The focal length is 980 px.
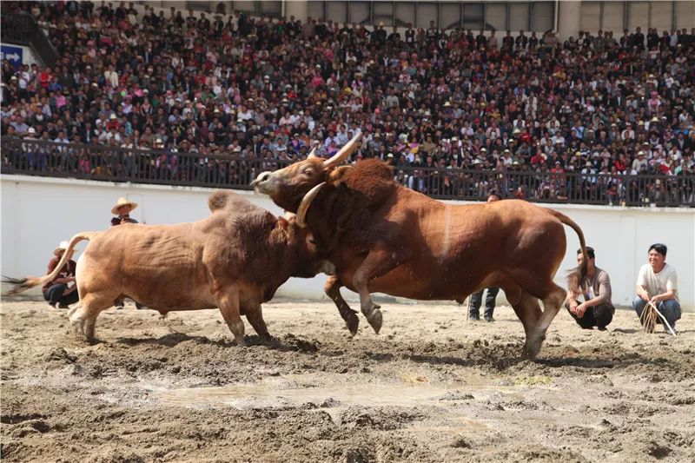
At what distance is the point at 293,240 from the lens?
10336mm

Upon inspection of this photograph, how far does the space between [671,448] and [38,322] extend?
9.13m

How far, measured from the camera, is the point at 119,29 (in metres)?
26.1

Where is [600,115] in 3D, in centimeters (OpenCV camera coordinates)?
(669, -305, 2575)

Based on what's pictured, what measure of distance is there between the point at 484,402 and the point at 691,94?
21.2m

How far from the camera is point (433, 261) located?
32.7 feet

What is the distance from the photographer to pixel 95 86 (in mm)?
22828

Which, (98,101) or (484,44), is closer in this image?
(98,101)

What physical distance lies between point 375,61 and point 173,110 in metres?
7.04

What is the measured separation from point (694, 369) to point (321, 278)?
10.6 metres

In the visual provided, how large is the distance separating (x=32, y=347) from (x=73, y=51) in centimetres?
1535

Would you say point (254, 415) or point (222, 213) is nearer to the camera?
point (254, 415)

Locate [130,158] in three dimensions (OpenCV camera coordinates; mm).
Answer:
(-4368, -1471, 19656)

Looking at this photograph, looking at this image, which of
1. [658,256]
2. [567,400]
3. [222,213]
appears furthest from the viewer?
[658,256]

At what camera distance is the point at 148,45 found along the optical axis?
83.9 feet

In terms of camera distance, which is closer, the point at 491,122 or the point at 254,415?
the point at 254,415

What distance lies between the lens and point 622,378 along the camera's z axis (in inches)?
355

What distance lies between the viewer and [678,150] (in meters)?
24.1

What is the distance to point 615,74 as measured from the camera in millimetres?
27734

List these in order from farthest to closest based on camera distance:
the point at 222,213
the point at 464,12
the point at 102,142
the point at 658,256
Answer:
the point at 464,12
the point at 102,142
the point at 658,256
the point at 222,213

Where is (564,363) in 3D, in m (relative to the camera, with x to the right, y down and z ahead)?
(2.20, 1.34, 9.89)

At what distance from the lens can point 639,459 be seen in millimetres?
5945

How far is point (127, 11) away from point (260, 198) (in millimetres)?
10691
